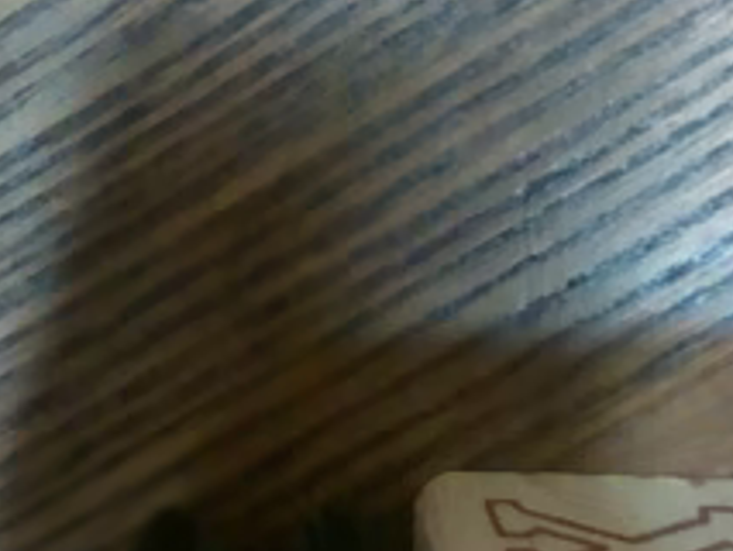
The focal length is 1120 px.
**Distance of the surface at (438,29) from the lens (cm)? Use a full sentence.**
The estimated depth of the surface at (438,29) from the camera is 8.9 centimeters.

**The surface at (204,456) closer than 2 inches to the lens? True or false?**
False

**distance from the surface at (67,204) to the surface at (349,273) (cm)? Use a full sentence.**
The vector from the surface at (67,204) to the surface at (349,273) has a length of 2.4 centimeters.

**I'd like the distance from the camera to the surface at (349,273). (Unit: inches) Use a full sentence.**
The camera sees the surface at (349,273) at a depth of 3.7 inches.

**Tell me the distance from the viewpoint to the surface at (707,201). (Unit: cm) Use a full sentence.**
The surface at (707,201) has a depth from the camera of 9.4 centimeters.

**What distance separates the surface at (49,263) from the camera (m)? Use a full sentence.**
Seen from the camera, the surface at (49,263) lies at a depth of 0.091 meters.

